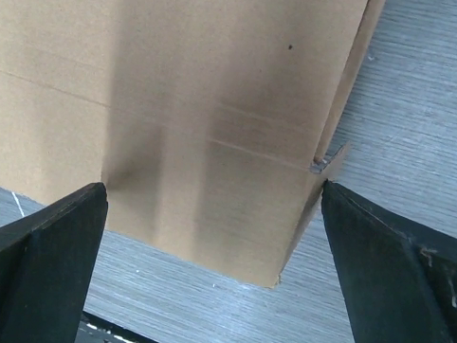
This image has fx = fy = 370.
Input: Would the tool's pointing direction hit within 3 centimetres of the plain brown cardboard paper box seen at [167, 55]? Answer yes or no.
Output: no
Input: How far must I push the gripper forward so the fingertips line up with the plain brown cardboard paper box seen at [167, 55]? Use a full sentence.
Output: The forward distance from the fingertips along the approach axis to the plain brown cardboard paper box seen at [167, 55] is 2.1 centimetres.
